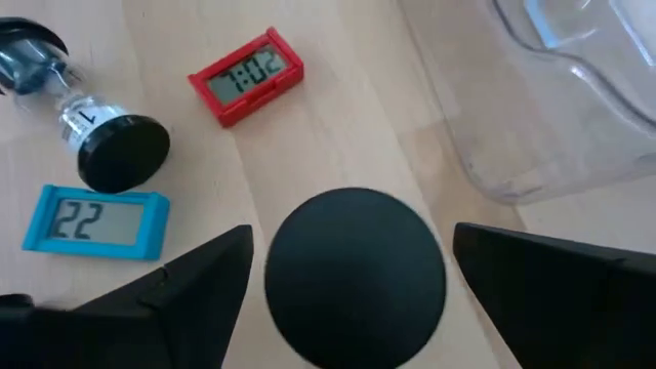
After applying np.flipud to the image, which would appear lower, the red timer at pixel 258,72 or the small hourglass timer at pixel 119,142?
The red timer.
Sliding the red timer at pixel 258,72 away from the blue timer at pixel 89,223? Push it right or left, as the camera sees it?
Right.
Looking from the camera, where would a wedge on the red timer at pixel 258,72 stop it from drifting sideways into the blue timer at pixel 89,223, right or left?
Left.
A caption banner slides in from one edge of the photo. From which edge, bottom or top, must it come to cover the red timer at pixel 258,72 before the blue timer at pixel 89,223?
Top.
